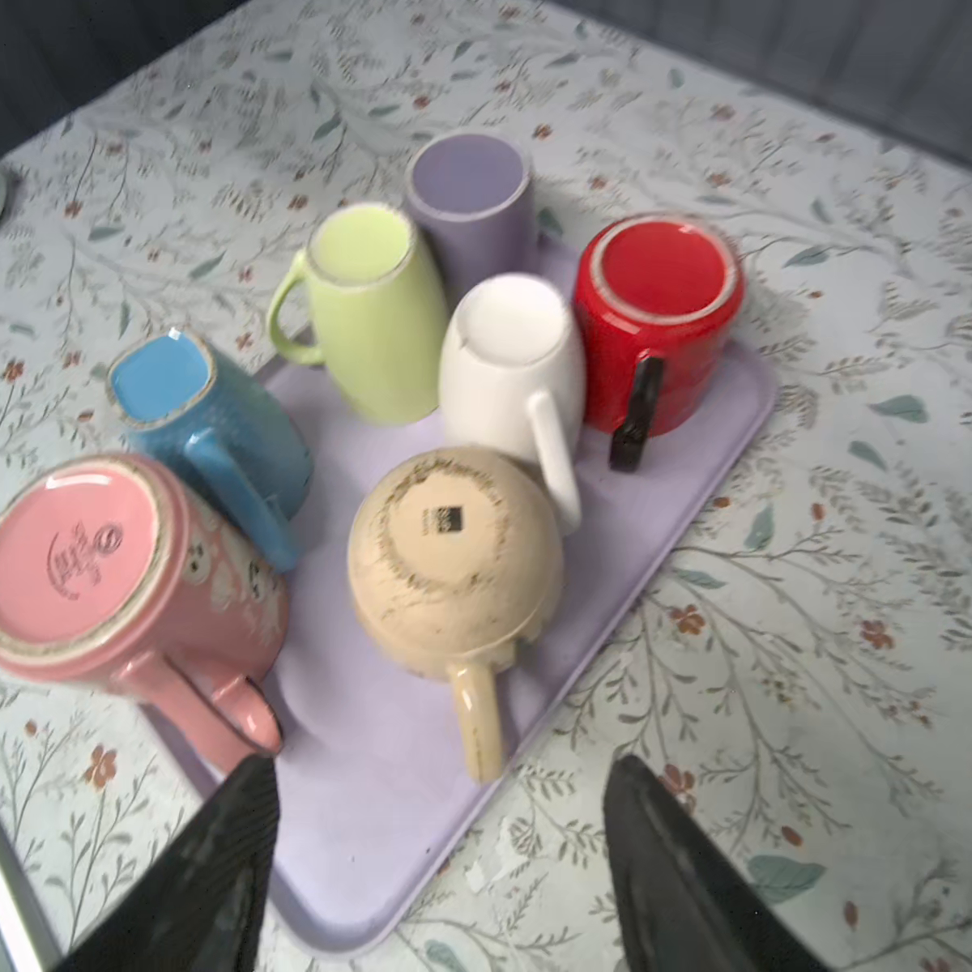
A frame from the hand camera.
> Going straight to the white mug at (510, 369) from the pink mug at (127, 595), does the wrist move toward the image's left or right side?
right
> If a person described the pink mug at (127, 595) as being to the left of the white mug at (510, 369) here, did they get it right?
yes
